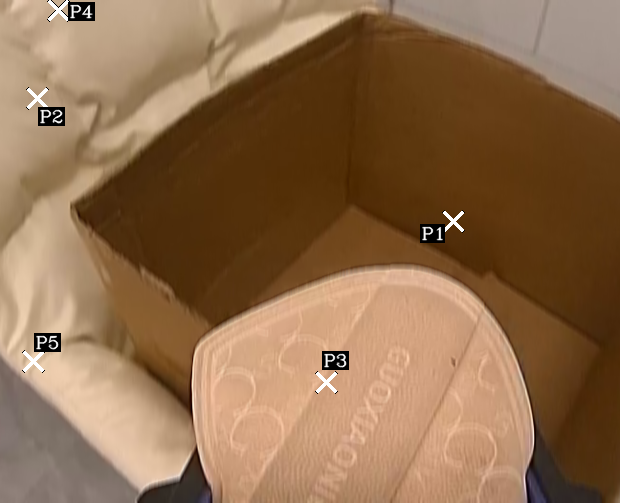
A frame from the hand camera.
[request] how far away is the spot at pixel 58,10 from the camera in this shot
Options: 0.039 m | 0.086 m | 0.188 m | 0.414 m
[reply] 0.414 m
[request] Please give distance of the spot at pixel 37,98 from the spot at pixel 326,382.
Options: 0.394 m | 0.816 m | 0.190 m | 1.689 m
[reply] 0.394 m
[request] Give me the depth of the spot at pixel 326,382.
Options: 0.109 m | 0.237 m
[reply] 0.109 m
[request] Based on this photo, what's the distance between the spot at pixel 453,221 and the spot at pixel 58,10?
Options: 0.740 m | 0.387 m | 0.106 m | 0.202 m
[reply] 0.387 m
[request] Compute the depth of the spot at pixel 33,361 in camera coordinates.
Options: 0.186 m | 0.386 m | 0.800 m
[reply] 0.386 m
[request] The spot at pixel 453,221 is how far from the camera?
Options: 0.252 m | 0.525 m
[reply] 0.525 m
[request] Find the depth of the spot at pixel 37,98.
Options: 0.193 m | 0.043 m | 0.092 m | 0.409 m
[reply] 0.409 m
